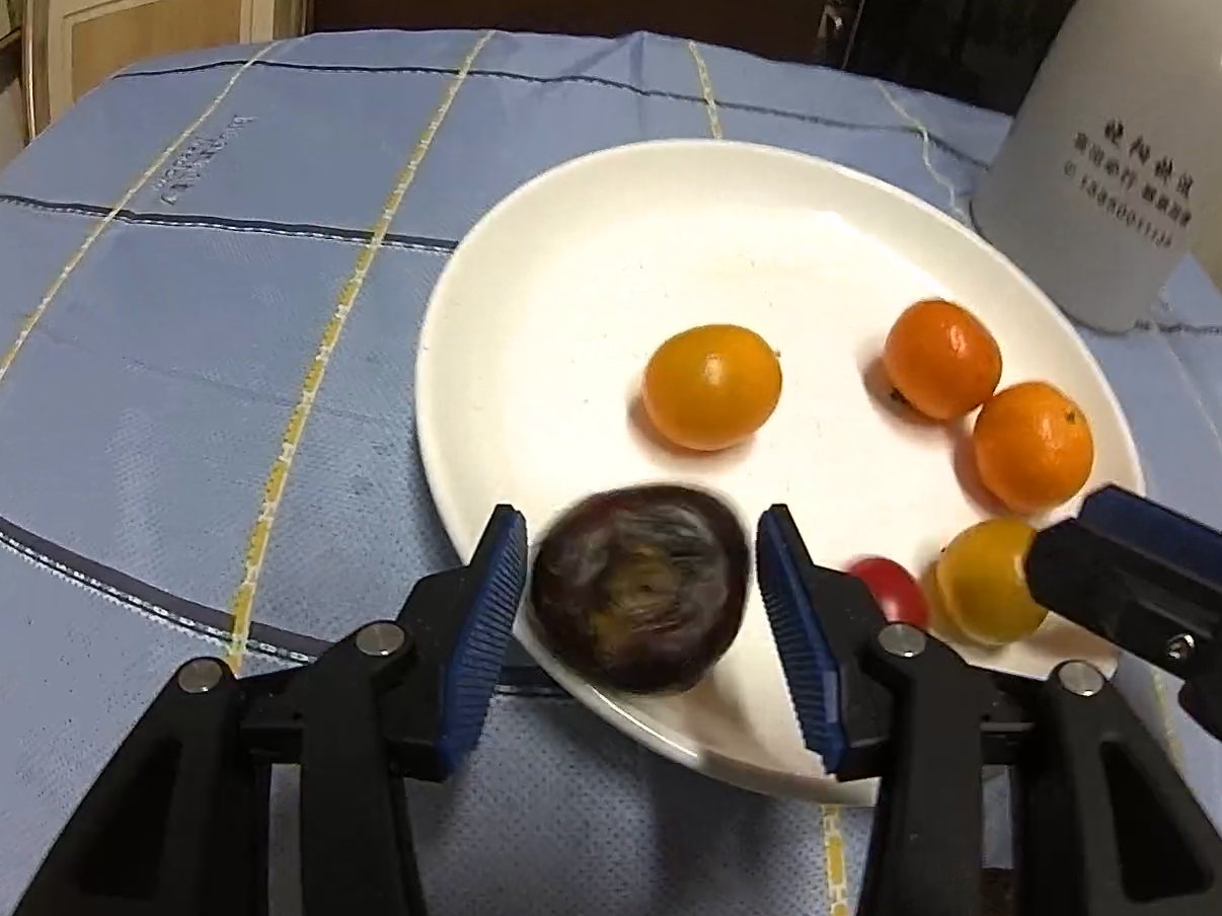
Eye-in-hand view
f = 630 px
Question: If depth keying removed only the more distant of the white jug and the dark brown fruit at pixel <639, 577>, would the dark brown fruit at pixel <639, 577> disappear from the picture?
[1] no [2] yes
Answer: [1]

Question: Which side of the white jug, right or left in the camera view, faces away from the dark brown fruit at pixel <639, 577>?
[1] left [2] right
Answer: [2]

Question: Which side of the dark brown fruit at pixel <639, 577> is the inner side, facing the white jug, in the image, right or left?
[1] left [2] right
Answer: [2]

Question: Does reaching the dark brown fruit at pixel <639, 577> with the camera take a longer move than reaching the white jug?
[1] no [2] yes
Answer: [1]

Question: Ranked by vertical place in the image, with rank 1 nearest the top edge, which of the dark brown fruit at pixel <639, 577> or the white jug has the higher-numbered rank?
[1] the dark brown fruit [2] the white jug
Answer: [1]

